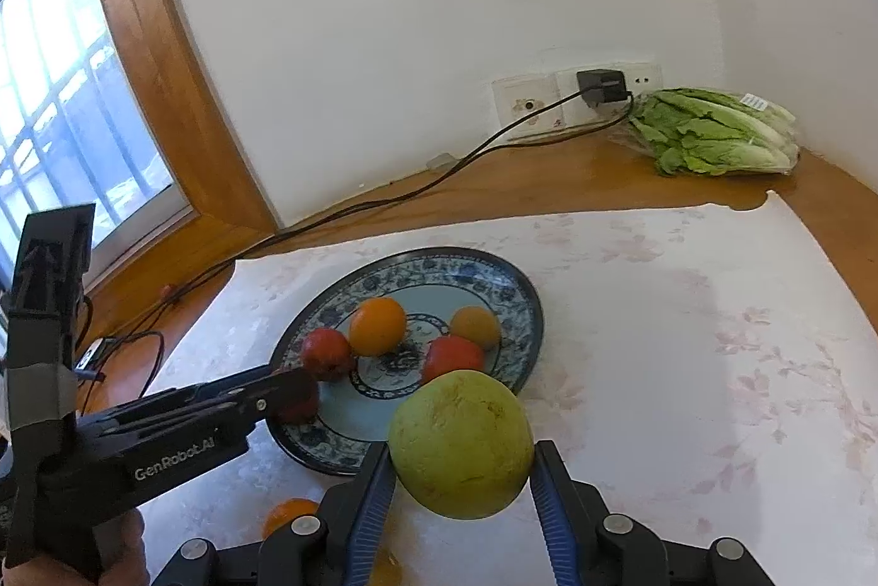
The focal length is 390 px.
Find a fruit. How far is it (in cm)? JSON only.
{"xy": [462, 444], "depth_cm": 9.9}
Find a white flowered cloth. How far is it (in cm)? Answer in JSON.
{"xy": [714, 378], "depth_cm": 16.8}
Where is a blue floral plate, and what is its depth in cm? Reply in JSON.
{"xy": [433, 281], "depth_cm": 27.1}
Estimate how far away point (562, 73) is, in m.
0.413
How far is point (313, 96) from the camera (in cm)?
37.8
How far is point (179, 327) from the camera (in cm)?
38.6
